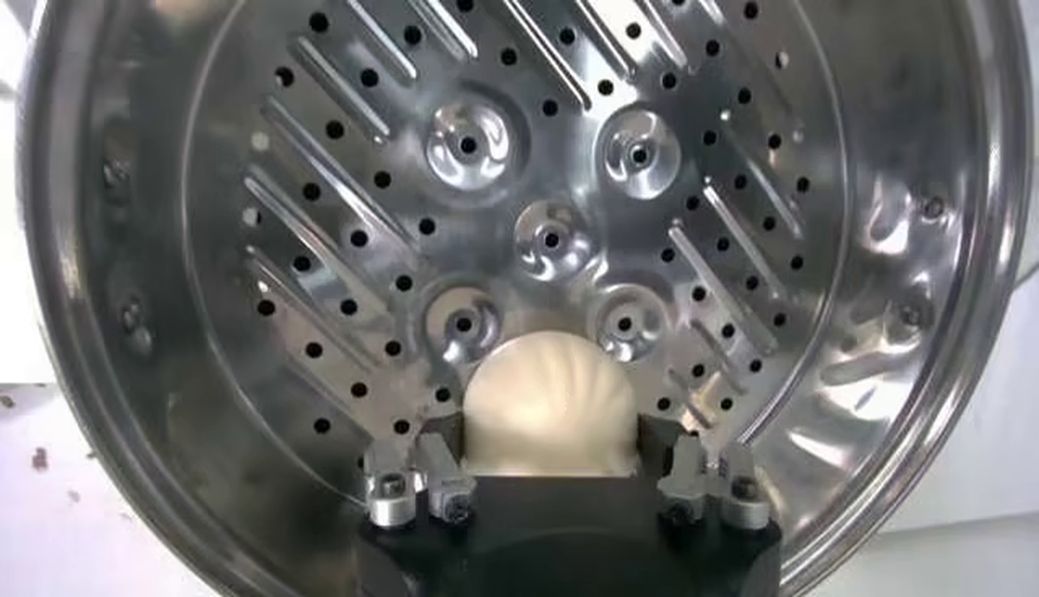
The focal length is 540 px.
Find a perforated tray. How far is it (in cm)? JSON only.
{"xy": [552, 245], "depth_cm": 23.0}
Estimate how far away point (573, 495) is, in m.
0.157
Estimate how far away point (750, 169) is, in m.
0.237
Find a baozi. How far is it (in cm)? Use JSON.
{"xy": [544, 406], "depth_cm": 21.9}
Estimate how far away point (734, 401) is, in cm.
25.9
